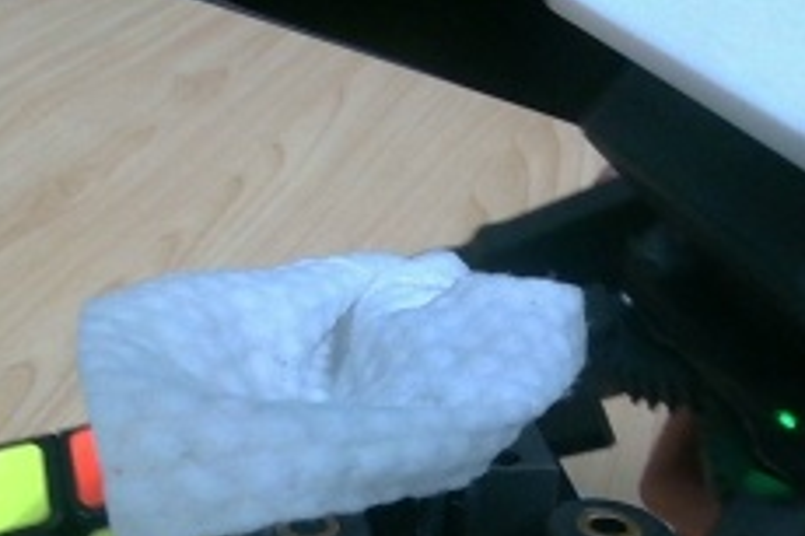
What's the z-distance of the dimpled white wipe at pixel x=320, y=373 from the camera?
About 0.094 metres.

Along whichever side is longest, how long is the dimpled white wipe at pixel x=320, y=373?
About 0.055 metres.

